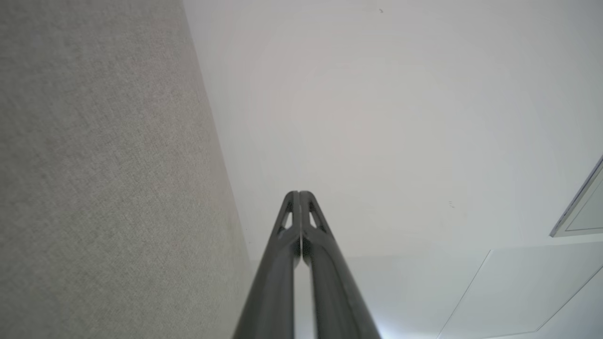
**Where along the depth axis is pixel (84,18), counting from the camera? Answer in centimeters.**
approx. 16.1 cm

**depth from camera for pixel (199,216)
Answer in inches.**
approx. 12.2 in

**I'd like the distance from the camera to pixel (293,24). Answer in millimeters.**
approx. 501 mm

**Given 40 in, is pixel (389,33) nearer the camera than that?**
yes

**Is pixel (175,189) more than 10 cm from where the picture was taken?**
yes

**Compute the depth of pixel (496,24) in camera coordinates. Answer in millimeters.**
approx. 471 mm

